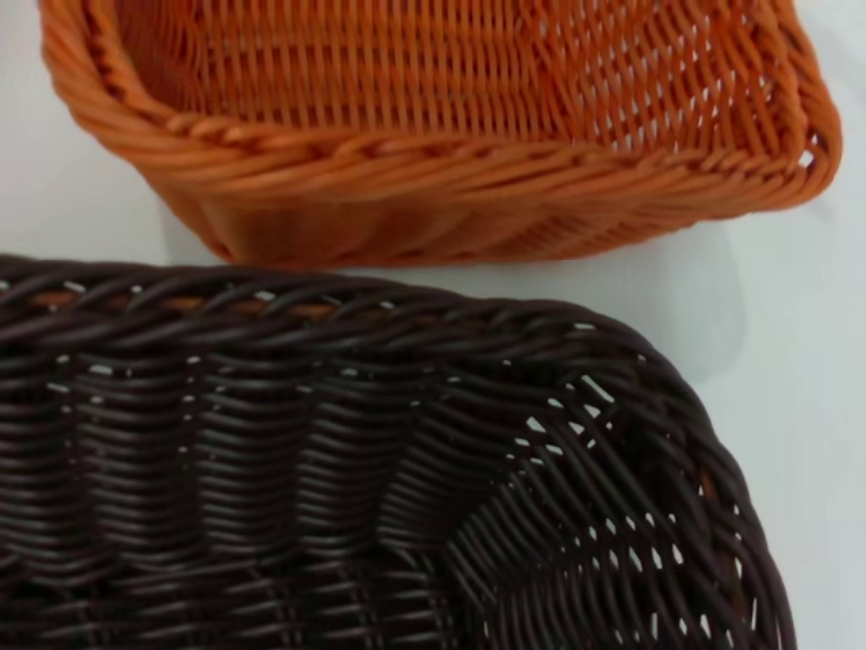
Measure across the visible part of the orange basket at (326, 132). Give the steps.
Actual size ≈ 18.6 cm
Edge pixels: (92, 134), (839, 134)
Size in the image = 839 - 92 = 747 px
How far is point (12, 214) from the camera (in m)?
0.240
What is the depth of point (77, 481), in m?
0.176
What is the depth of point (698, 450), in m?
0.170
